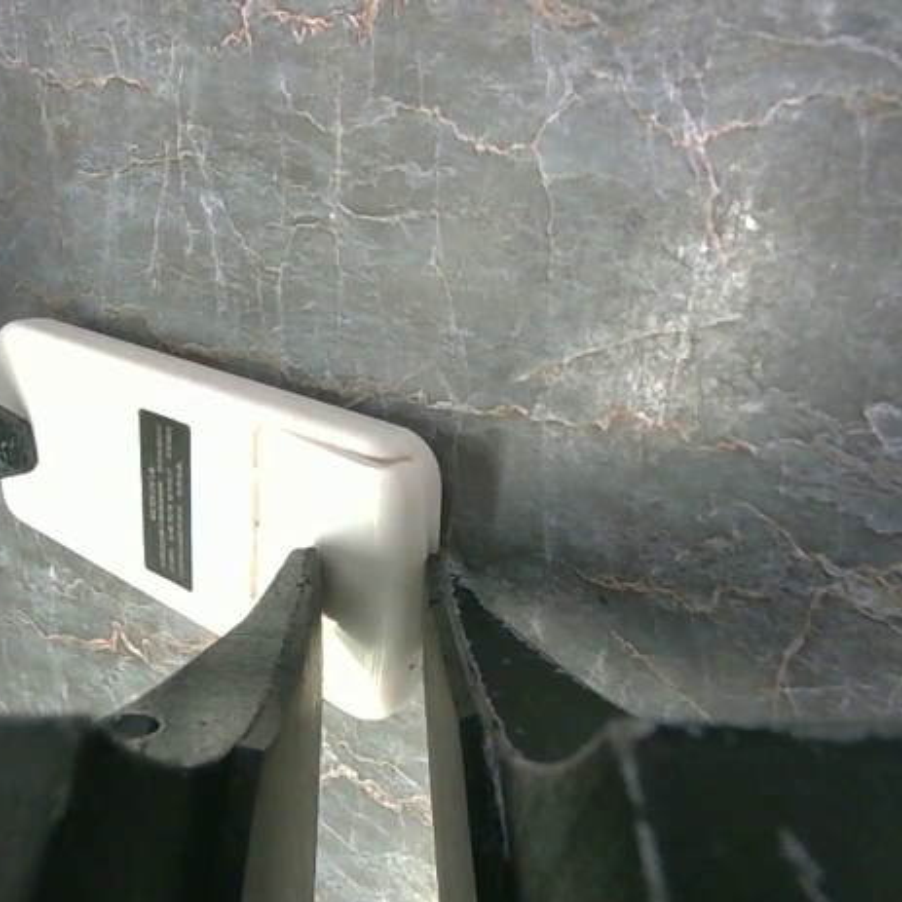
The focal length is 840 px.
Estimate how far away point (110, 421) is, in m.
0.183
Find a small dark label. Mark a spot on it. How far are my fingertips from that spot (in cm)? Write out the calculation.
Where the fingertips would meet: pixel (376, 565), depth ≈ 15.0 cm
Small dark label: pixel (168, 546), depth ≈ 17.8 cm
Ahead = object depth - fingertip depth = 17.8 - 15.0 = 2.8 cm
Right of the fingertips ≈ -4.4 cm
Down from the fingertips ≈ -0.1 cm
Total distance = √(ahead² + right² + down²) = √(2.8² + (-4.4)² + (-0.1)²) = 5.2 cm
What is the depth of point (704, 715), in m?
0.129
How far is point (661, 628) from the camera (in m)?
0.130
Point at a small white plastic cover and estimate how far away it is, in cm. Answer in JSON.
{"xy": [209, 472], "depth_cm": 16.4}
